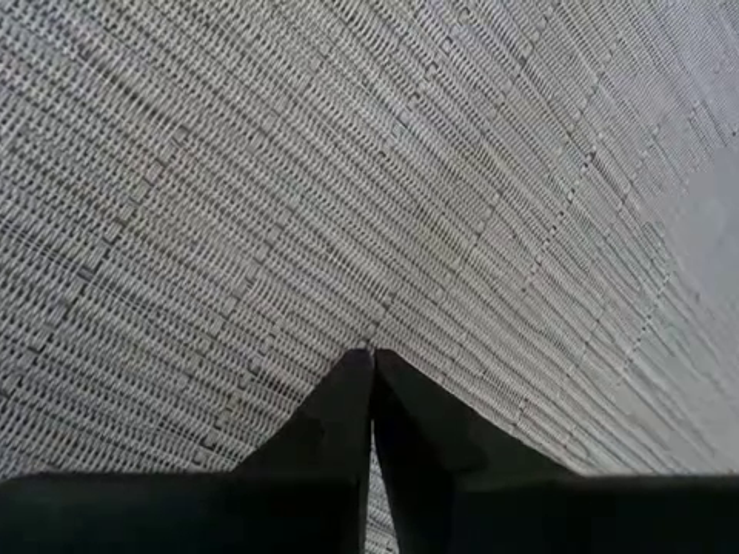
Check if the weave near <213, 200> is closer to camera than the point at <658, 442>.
yes
